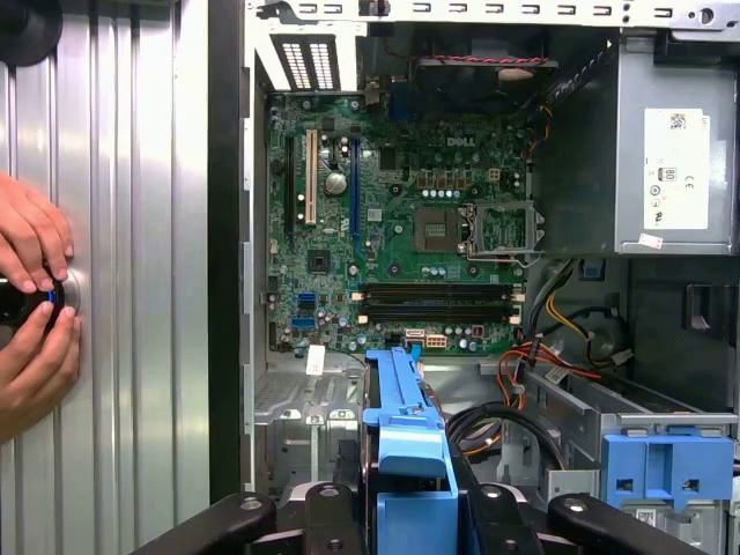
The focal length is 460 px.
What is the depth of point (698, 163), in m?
0.294
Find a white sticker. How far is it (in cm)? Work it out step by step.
Location: (676, 133)
Edges: (676, 109), (676, 229)
Apparent span = 229 − 109 = 120 px
Physical span ≈ 7.8 cm
Depth = focal length × physical span ÷ apparent span = 460 × 7.8 ÷ 120 = 29.9 cm
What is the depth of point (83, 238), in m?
0.447
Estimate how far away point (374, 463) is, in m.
0.125
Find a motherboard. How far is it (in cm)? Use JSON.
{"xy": [401, 224], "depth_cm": 43.3}
